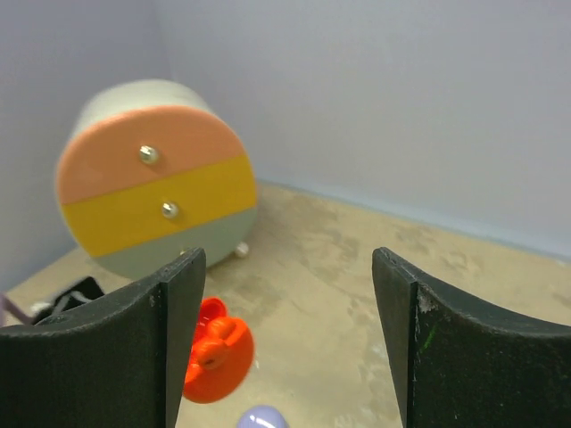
Of the pair the spot at <66, 122> and the spot at <393, 29>, the one farther out is the spot at <66, 122>.
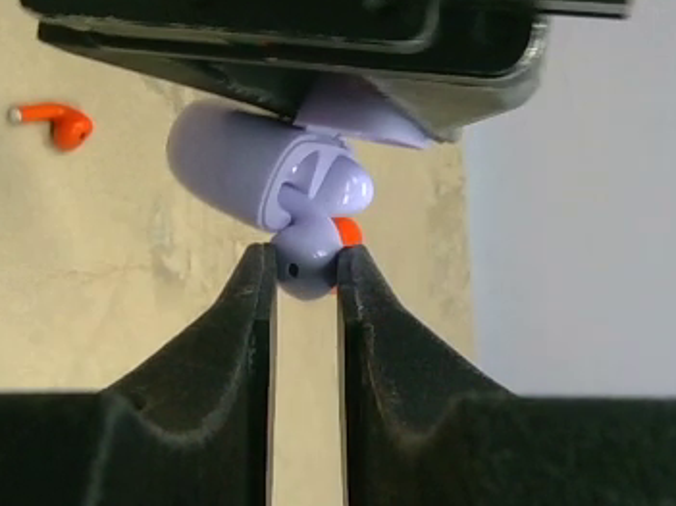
Of the pair the spot at <293, 141> and the spot at <16, 170>, the one farther out is the spot at <16, 170>.
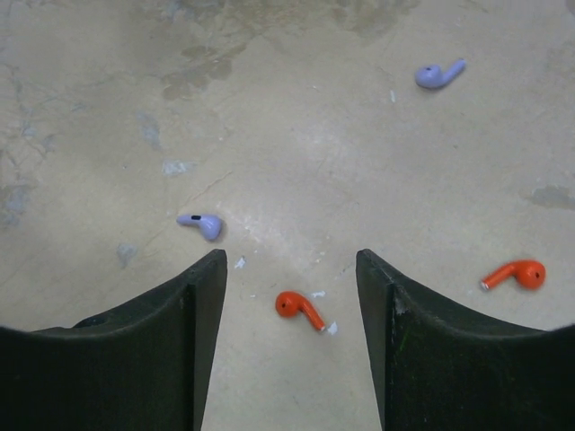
Of the pair the spot at <355, 381> and the spot at <152, 89>, the one farther out is the spot at <152, 89>.
